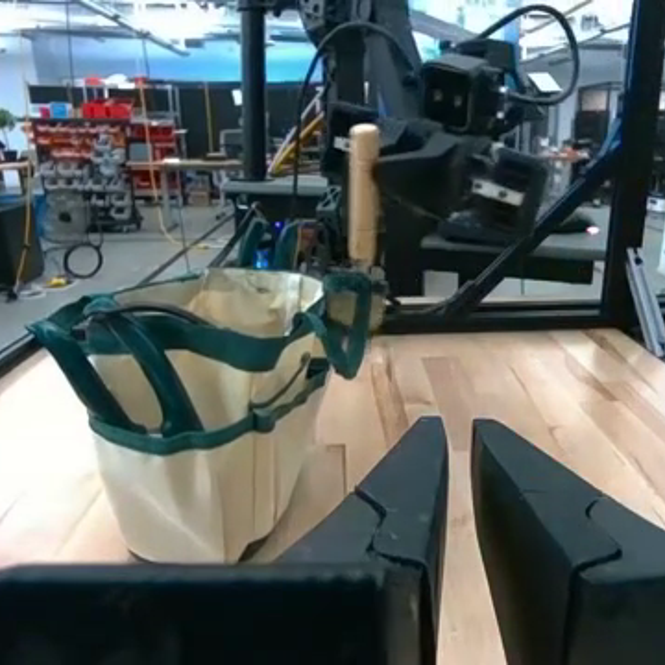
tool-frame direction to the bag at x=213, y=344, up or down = down
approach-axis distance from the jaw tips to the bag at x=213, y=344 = 15.1 cm
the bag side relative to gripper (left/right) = left
